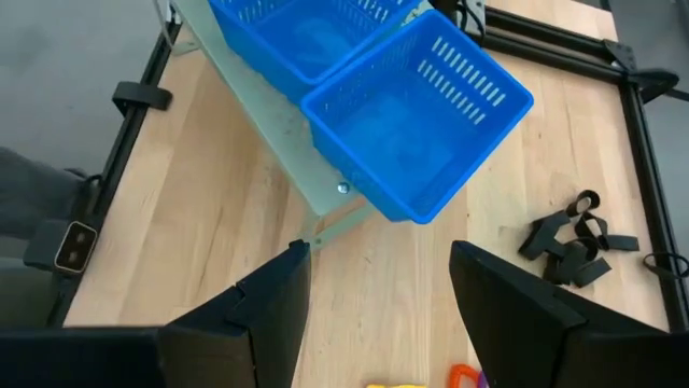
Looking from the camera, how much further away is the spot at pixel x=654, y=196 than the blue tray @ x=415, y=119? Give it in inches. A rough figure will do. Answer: 9 inches
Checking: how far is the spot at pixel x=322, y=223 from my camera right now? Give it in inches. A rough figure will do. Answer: 16 inches
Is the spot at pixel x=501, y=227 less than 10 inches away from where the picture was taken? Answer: no
